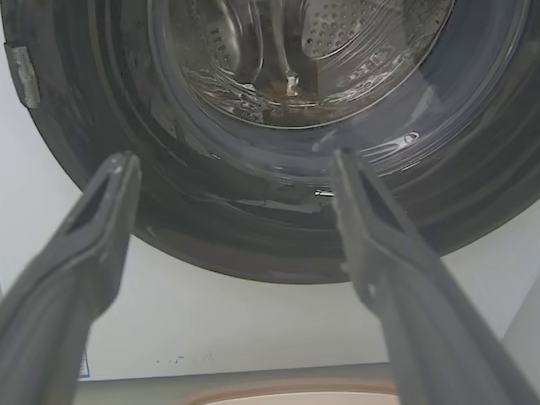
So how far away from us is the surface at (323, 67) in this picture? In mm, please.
The camera is 470 mm from the surface at (323, 67).

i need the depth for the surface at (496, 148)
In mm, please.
Close to 463 mm.

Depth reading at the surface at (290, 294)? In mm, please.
That's 587 mm.

